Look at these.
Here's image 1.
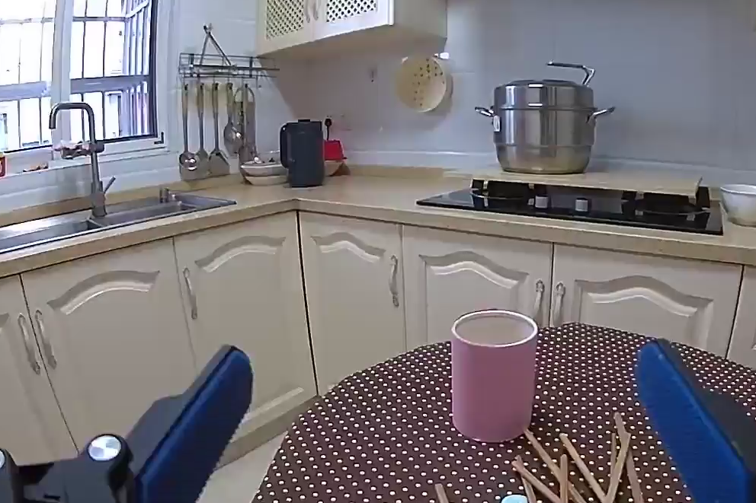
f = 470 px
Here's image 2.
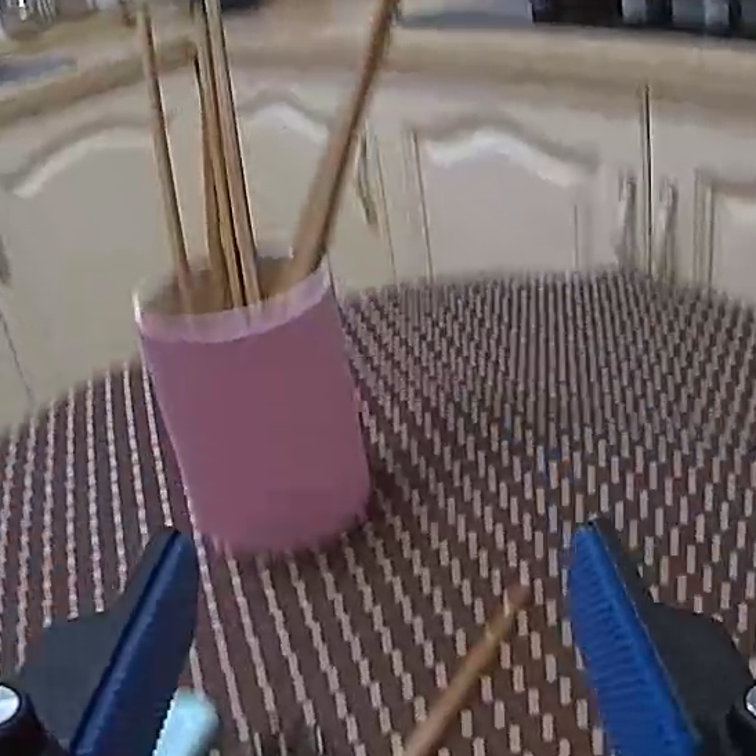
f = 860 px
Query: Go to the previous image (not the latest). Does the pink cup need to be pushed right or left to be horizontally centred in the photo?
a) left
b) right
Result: a) left
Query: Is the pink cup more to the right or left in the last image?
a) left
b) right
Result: a) left
